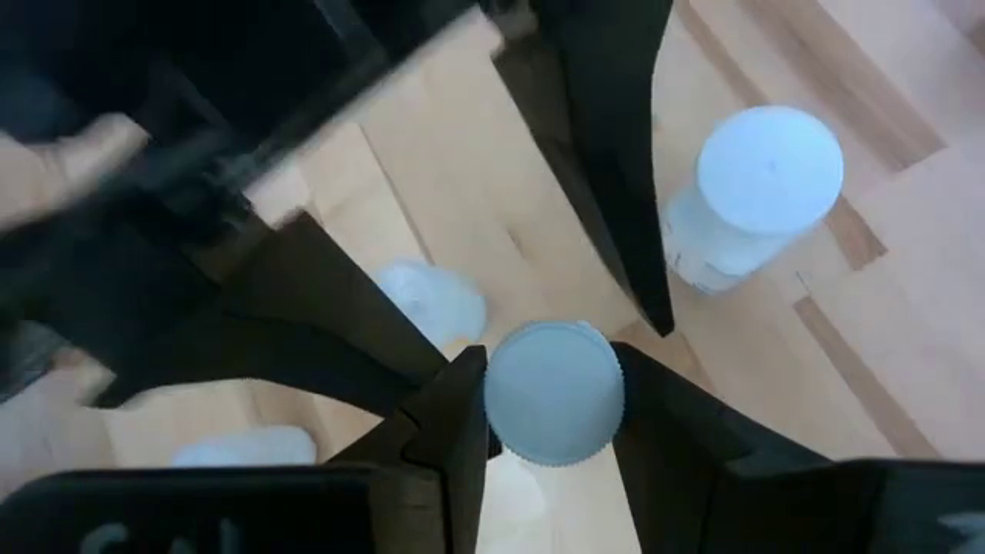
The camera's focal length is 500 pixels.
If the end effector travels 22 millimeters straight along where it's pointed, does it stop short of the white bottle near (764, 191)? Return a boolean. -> true
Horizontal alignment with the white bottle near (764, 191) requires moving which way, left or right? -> right
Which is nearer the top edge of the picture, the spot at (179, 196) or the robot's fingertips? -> the spot at (179, 196)
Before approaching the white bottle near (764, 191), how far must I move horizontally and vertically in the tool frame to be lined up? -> 65 millimeters to the right and 32 millimeters up
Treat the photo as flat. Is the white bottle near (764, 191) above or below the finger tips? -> above
